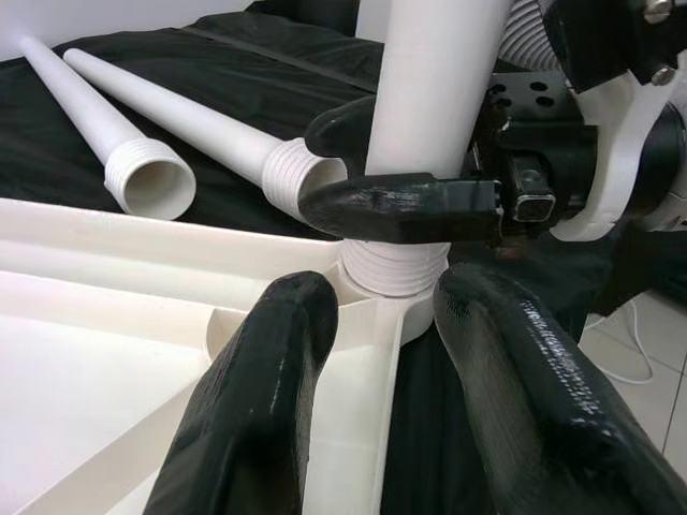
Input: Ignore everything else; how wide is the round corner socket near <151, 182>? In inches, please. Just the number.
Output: 2.6
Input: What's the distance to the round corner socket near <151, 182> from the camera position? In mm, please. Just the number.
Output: 306
